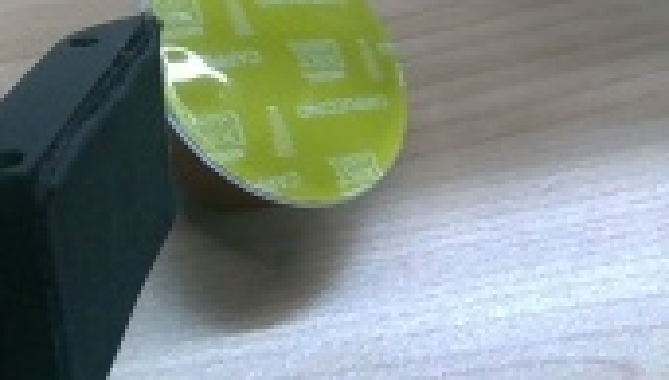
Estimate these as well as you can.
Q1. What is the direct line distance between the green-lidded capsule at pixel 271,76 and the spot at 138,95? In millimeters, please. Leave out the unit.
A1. 52

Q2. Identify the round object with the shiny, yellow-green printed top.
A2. It looks like a coffee capsule with a foil lid.

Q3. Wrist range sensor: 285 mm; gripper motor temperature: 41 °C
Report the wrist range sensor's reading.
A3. The wrist range sensor reads 285 mm.

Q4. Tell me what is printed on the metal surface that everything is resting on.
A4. The surface isn't metal; it has a light wood grain, and no printing is visible on it.

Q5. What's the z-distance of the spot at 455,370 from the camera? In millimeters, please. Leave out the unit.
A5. 161

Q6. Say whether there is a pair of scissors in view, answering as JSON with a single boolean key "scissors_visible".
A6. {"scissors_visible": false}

